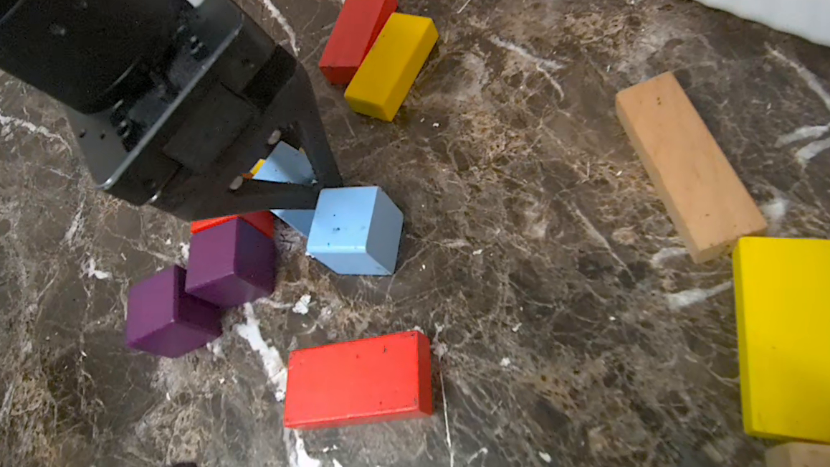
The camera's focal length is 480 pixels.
Between the yellow bar near column 392, row 64 and the red bar near column 353, row 381, what's closest to the camera? The red bar is closer to the camera.
Does the yellow bar near column 392, row 64 surpass 1 cm in width? (Y/N) Y
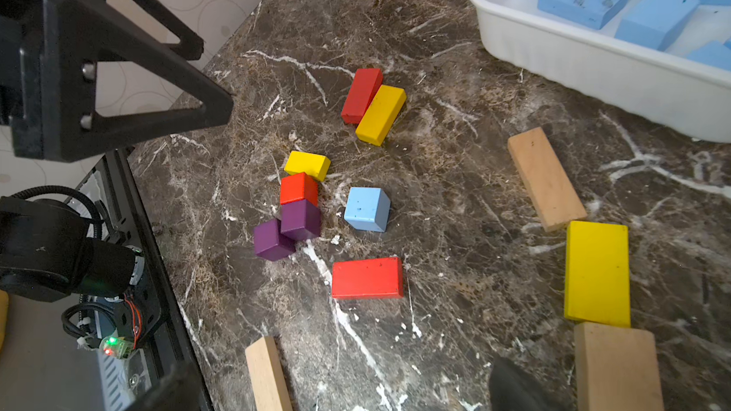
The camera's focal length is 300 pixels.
Between the white tub and the yellow bar near column 372, row 130, what's closest to the camera? The white tub is closer to the camera.
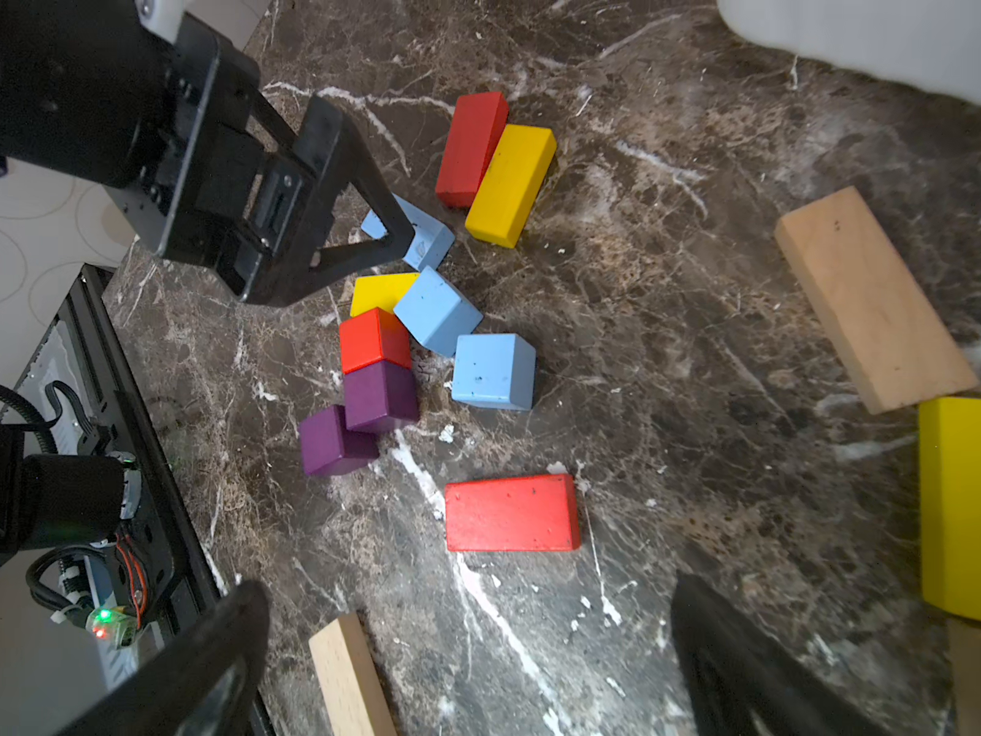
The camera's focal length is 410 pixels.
Between the yellow block near column 525, row 149 and the long red block near column 517, row 514, what's closest to the camera? The long red block is closer to the camera.
